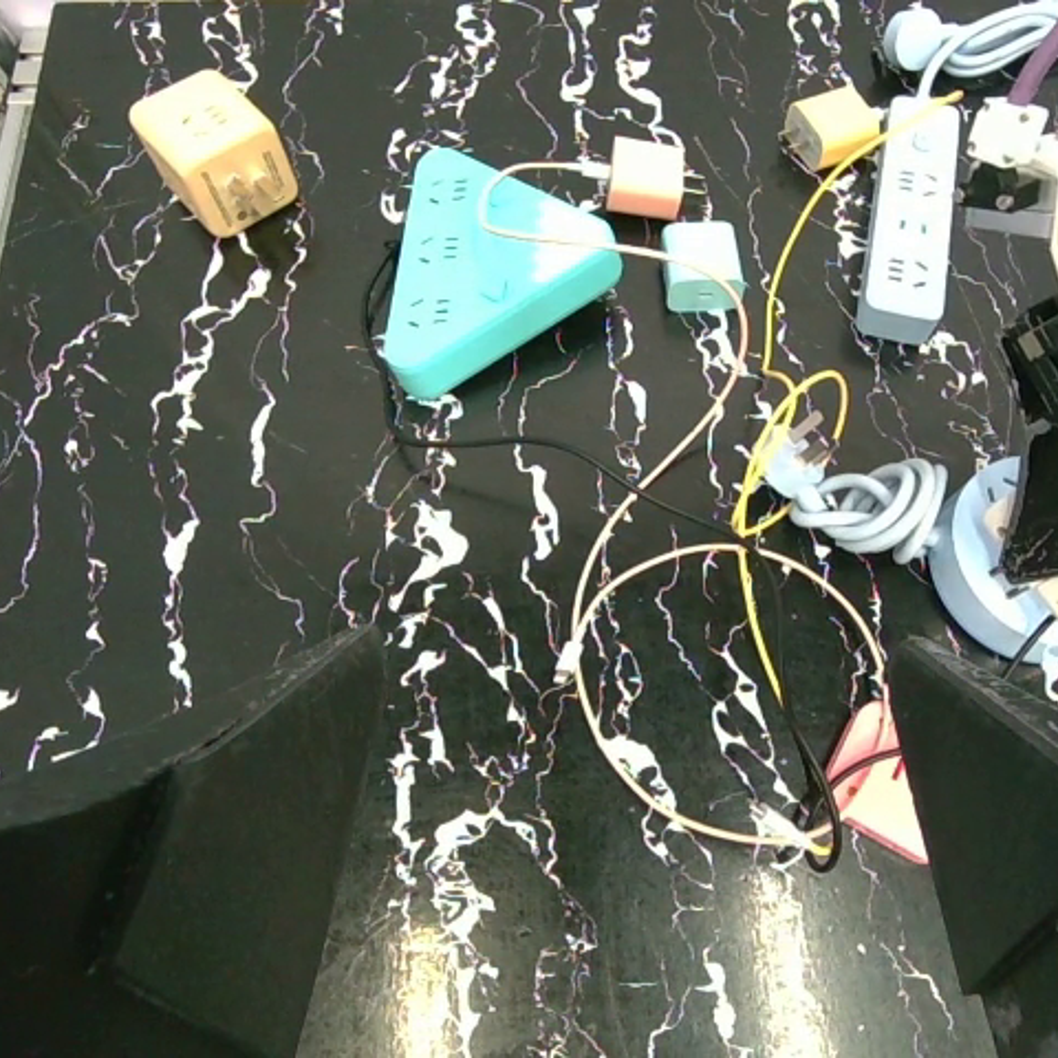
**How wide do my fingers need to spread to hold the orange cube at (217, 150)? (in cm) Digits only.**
6.7

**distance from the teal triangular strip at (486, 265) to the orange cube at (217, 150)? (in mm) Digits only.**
155

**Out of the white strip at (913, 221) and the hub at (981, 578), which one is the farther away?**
white strip

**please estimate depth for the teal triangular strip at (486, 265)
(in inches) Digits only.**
17.6

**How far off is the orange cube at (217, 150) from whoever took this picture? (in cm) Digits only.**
44.7

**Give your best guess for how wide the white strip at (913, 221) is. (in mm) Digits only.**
45

